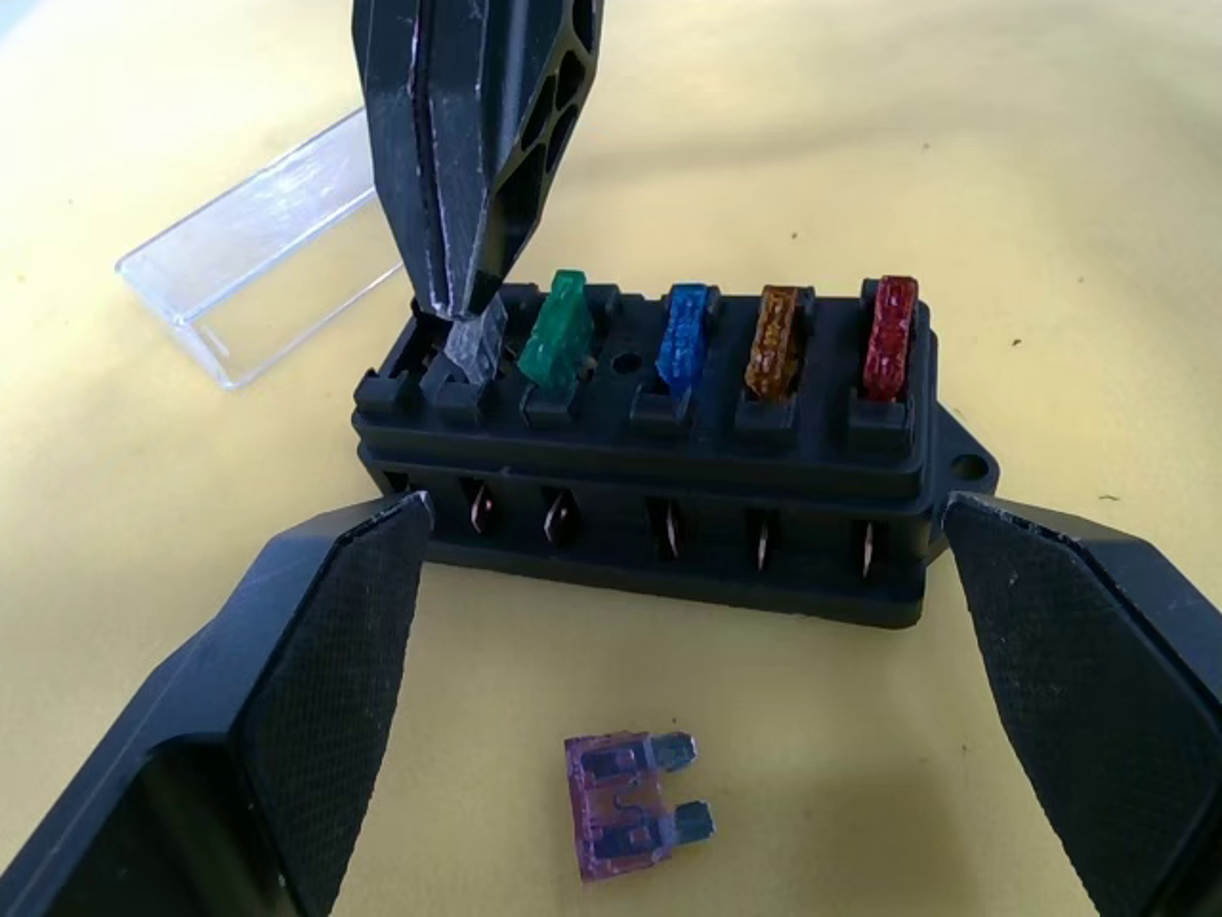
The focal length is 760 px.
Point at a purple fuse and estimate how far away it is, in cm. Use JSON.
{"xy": [631, 803], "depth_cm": 10.3}
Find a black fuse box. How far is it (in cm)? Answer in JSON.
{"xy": [659, 461], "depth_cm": 11.1}
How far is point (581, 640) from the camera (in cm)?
12.5
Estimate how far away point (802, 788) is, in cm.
10.3
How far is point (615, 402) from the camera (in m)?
0.117
